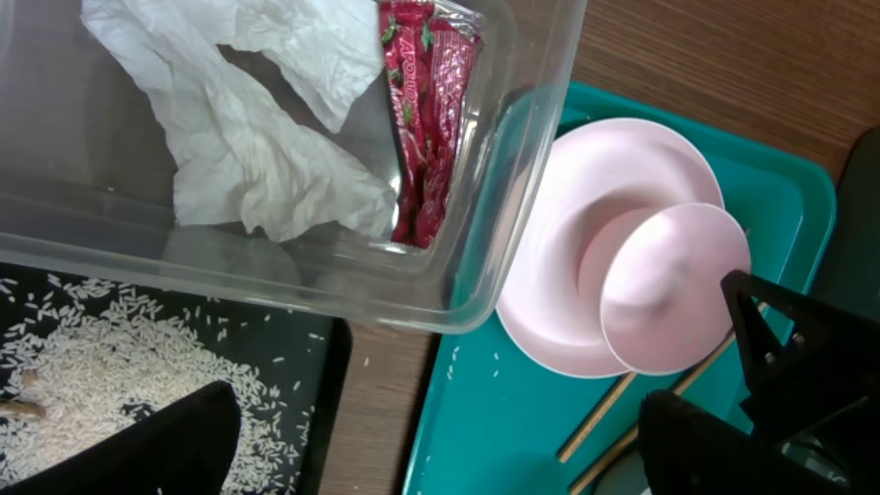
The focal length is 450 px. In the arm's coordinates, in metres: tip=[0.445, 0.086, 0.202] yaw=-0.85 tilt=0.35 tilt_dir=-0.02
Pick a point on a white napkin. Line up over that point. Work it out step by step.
White napkin: pixel (267, 176)
Going straight down, the gripper lands at: (364, 242)
Error right in the picture ~ -0.052 m
Error up in the picture ~ 0.041 m
Picture right, in the arm's axes = (cos(yaw), sin(yaw)) = (cos(-0.85), sin(-0.85)) = (0.660, -0.751)
Picture up, in the arm's axes = (-sin(yaw), cos(yaw)) = (0.751, 0.660)
Move = error right * picture right + error up * picture up = -0.052 * (0.660, -0.751) + 0.041 * (0.751, 0.660) = (-0.004, 0.066) m
New position = tip + move = (0.445, 0.086) + (-0.004, 0.066) = (0.441, 0.152) m
Distance to move = sqrt((-0.004)**2 + 0.066**2) = 0.066 m
Lined up before the move (within 0.02 m)? 0.066 >= 0.02, so no
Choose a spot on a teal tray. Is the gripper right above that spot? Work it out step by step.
Teal tray: pixel (499, 421)
Going straight down, the gripper lands at: (364, 242)
Error right in the picture ~ 0.101 m
Error up in the picture ~ -0.146 m
Picture right, in the arm's axes = (cos(yaw), sin(yaw)) = (cos(-0.85), sin(-0.85)) = (0.660, -0.751)
Picture up, in the arm's axes = (-sin(yaw), cos(yaw)) = (0.751, 0.660)
Move = error right * picture right + error up * picture up = 0.101 * (0.660, -0.751) + (-0.146) * (0.751, 0.660) = (-0.043, -0.172) m
New position = tip + move = (0.445, 0.086) + (-0.043, -0.172) = (0.402, -0.086) m
Distance to move = sqrt((-0.043)**2 + (-0.172)**2) = 0.177 m
Lined up (within 0.02 m)? 0.177 >= 0.02, so no
